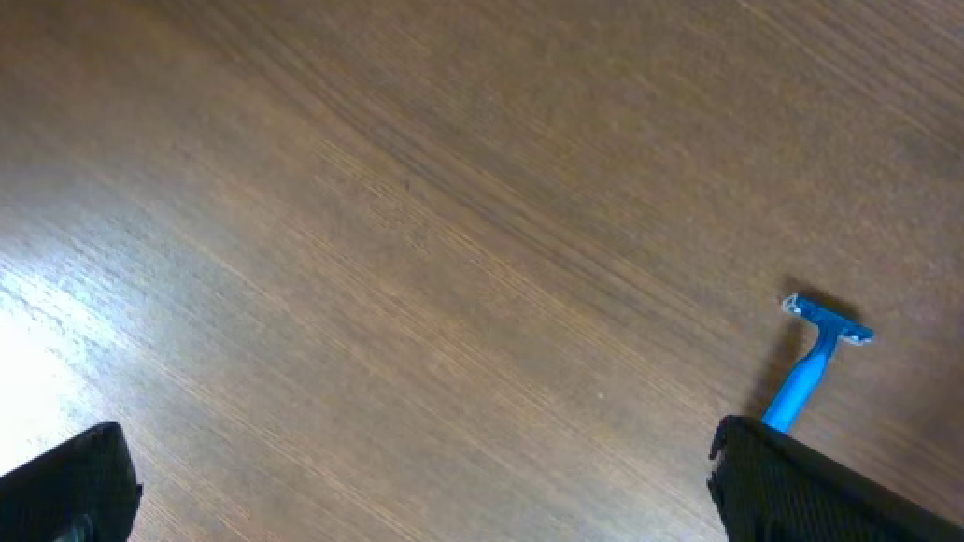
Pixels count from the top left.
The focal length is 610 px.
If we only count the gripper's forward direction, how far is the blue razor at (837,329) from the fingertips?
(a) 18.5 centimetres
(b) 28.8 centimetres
a
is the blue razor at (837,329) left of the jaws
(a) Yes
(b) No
b
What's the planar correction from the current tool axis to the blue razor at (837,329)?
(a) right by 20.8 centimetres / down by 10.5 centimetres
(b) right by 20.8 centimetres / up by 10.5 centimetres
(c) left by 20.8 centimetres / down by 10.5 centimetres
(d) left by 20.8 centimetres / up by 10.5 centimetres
a
